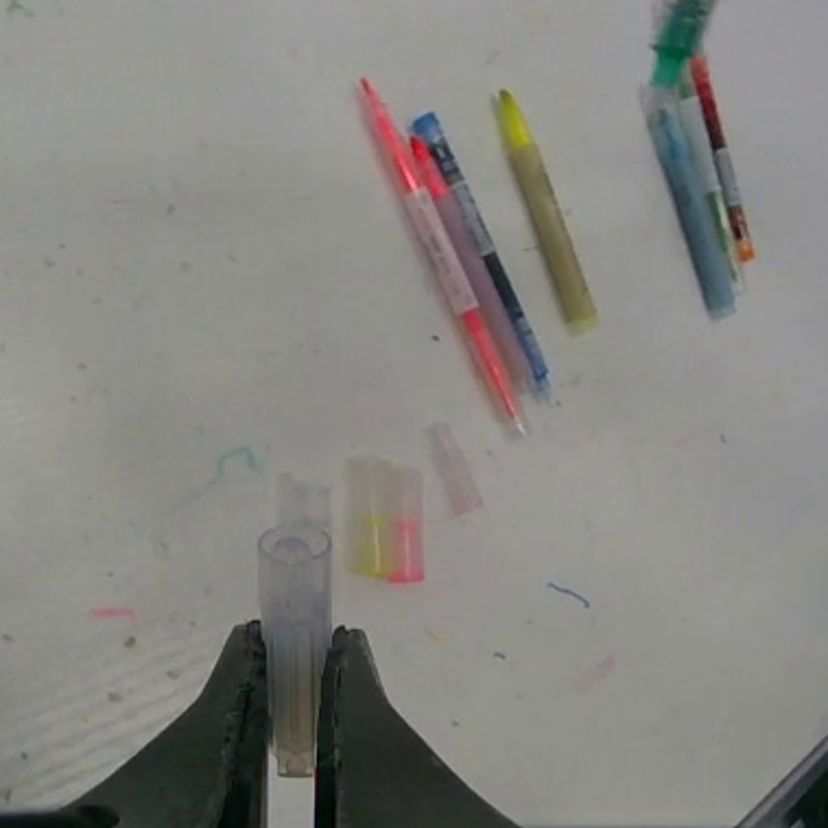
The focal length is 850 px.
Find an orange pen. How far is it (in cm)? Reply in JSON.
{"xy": [420, 208], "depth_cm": 31.3}
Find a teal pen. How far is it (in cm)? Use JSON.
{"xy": [667, 156], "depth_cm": 41.2}
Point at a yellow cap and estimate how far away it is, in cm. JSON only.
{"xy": [512, 121], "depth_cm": 34.9}
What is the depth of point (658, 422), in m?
0.386
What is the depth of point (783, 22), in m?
0.499
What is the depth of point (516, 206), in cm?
35.3
